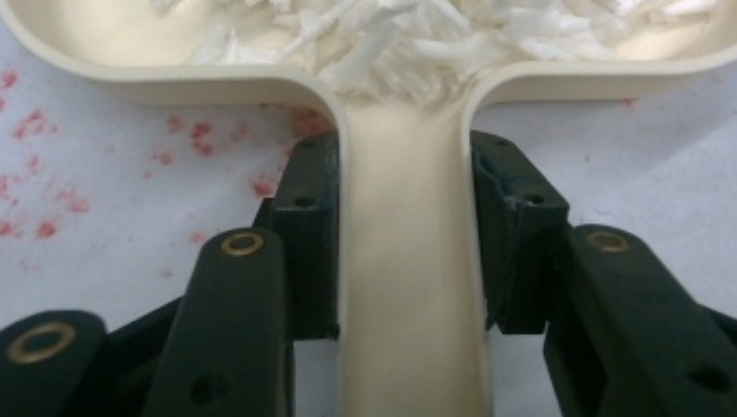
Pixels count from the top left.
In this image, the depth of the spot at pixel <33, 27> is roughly 0.093m.
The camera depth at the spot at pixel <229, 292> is 0.061m.
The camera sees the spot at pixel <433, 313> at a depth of 0.091m.
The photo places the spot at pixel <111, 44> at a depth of 0.105m.
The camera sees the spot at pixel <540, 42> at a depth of 0.097m.
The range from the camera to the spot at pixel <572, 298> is 0.066m.
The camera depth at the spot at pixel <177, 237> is 0.114m.
